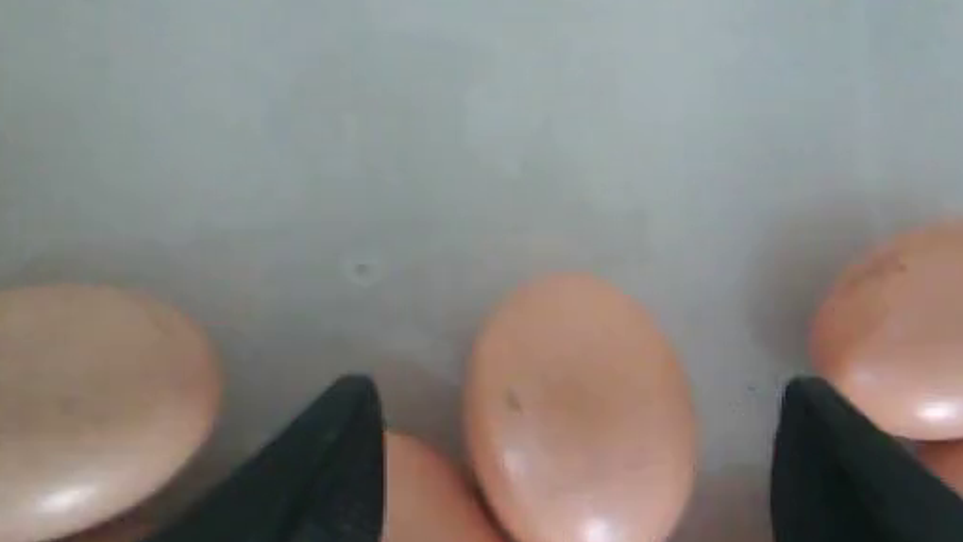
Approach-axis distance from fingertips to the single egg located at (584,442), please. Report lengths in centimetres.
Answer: 3.4 cm
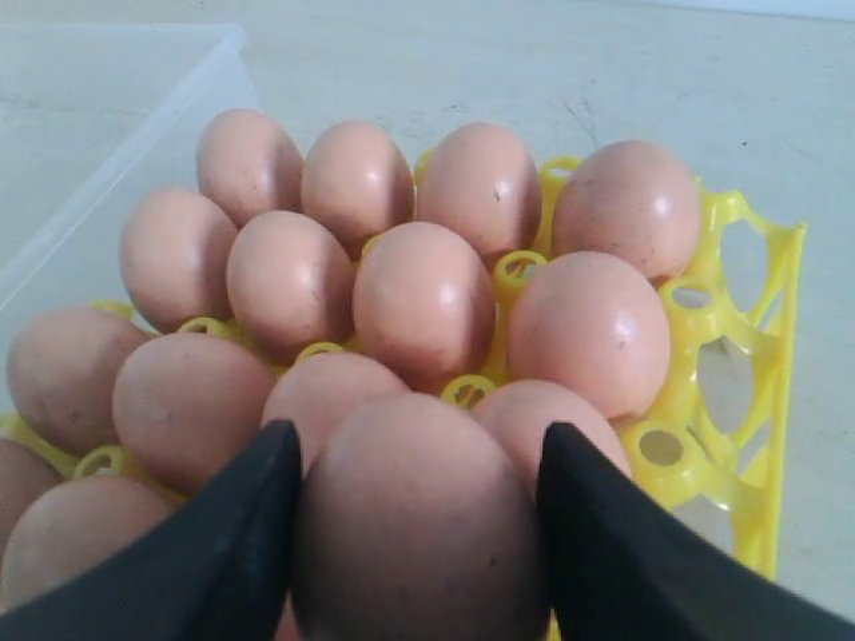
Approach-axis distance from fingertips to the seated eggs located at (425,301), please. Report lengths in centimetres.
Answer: 5.8 cm
